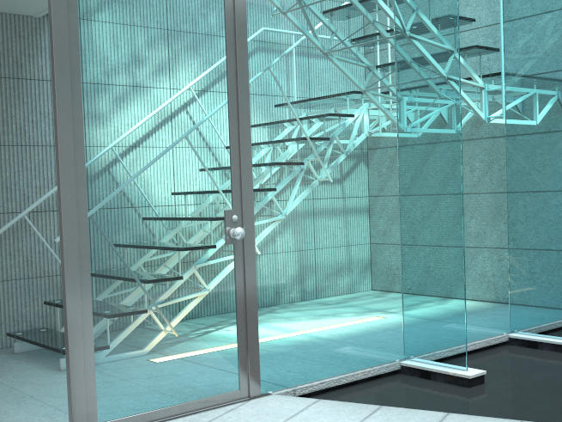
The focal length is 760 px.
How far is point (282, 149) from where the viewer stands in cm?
334

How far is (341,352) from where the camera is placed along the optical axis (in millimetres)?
3573

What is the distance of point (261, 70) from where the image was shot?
3267mm

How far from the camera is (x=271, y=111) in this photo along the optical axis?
10.8 ft

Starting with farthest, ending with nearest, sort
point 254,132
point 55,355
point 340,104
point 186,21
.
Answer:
point 55,355 → point 340,104 → point 254,132 → point 186,21

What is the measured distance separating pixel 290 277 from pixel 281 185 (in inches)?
16.1

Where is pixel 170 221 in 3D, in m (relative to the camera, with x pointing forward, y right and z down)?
(2.97, -0.43, 0.04)

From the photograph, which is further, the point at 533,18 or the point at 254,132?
the point at 533,18

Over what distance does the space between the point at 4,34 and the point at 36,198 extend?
99 centimetres

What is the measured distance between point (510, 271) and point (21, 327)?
2938 millimetres

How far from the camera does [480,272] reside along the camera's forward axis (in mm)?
4282

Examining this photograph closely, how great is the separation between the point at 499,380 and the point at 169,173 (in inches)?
73.8

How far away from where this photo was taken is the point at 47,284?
468 centimetres

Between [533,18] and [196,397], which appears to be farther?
[533,18]

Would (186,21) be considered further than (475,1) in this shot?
No

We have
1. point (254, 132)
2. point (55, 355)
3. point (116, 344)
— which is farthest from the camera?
point (55, 355)

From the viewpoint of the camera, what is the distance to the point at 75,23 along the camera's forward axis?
2.72 metres

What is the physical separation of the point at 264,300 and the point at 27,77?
232 cm

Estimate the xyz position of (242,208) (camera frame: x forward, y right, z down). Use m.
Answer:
(3.19, -0.16, -0.01)

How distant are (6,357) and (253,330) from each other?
177 cm

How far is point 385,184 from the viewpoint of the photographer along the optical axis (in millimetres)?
3775

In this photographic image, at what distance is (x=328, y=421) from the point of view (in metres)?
2.86

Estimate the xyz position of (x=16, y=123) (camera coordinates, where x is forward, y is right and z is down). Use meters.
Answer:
(4.57, -1.60, -0.53)
